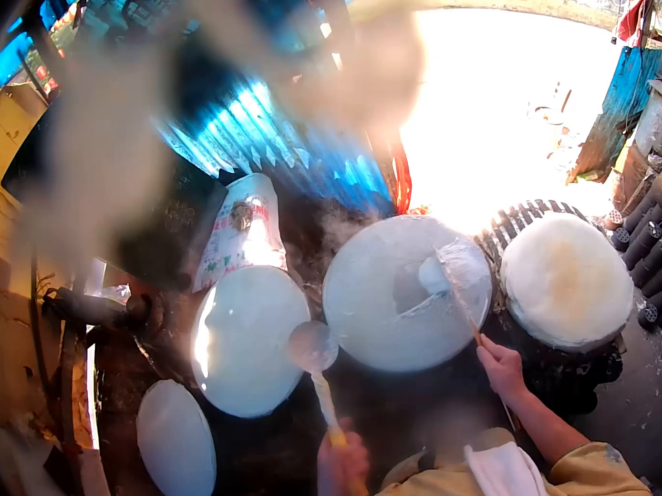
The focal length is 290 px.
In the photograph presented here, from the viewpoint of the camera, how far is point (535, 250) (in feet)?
1.904

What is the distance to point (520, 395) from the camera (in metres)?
0.330

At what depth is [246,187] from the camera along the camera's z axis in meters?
1.089

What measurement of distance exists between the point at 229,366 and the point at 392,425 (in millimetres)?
561

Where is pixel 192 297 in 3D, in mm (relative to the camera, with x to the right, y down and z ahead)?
(-482, 162, 916)

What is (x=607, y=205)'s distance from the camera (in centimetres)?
105.1

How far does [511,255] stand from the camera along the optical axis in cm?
60.9

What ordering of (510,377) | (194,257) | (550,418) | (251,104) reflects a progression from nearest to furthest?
(550,418)
(510,377)
(251,104)
(194,257)

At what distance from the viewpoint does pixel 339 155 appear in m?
1.103

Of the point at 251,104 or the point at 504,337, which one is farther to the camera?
the point at 251,104

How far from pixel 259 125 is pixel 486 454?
3.538 feet

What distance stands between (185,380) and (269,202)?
70.9 centimetres

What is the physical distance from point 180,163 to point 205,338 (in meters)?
0.654

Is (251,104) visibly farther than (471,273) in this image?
Yes

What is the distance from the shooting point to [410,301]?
573 mm

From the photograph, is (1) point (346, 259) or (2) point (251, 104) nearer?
(1) point (346, 259)

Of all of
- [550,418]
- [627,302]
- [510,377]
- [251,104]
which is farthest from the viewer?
[251,104]

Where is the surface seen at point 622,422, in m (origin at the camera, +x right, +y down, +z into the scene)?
(1.284, 0.827, 0.640)

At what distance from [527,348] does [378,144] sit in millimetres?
868

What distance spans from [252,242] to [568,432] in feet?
3.214

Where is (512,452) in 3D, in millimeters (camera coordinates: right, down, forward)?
(214, 264, 249)

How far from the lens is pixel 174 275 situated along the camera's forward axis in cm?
92.8

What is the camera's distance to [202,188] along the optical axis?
104.5cm
